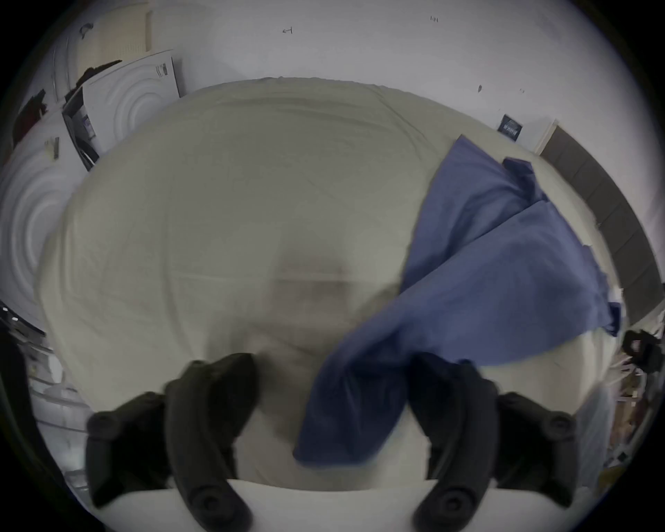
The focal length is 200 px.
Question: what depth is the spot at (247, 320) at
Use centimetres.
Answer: Depth: 11.9 cm.

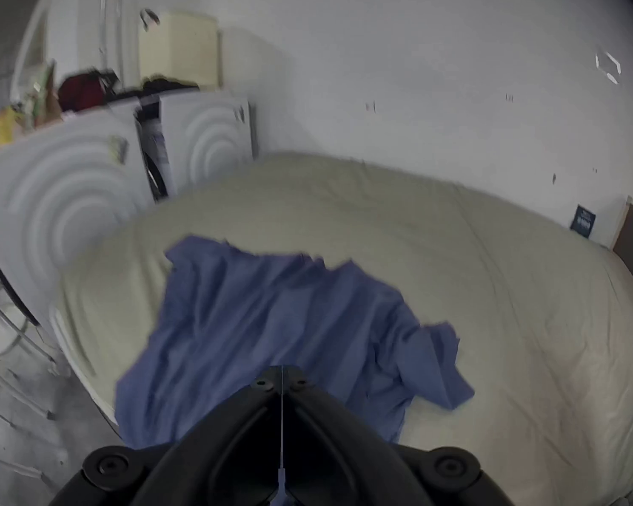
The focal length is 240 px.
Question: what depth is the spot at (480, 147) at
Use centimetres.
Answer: Depth: 91.1 cm.

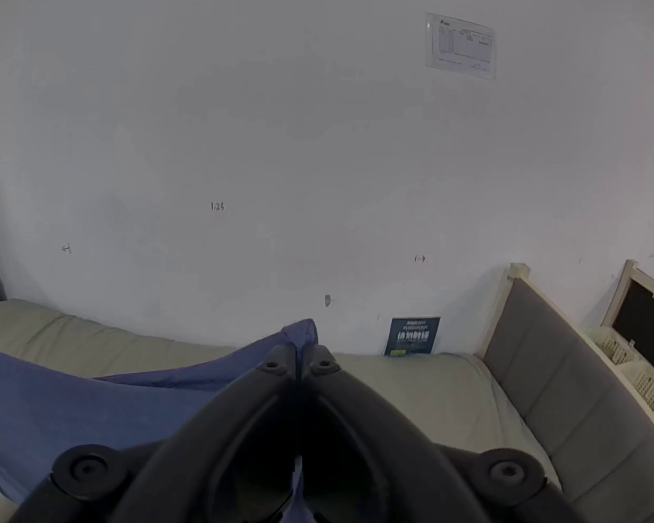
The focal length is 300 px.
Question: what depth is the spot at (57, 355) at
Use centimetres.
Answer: Depth: 71.2 cm.

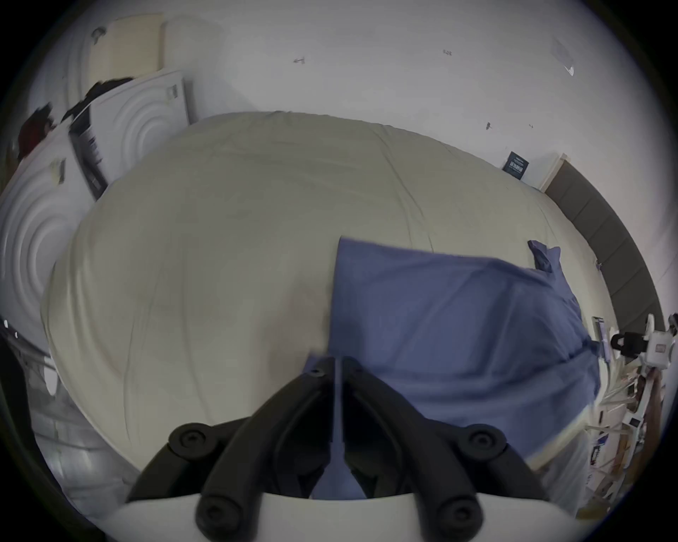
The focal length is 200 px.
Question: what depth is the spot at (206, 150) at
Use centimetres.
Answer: Depth: 50.6 cm.

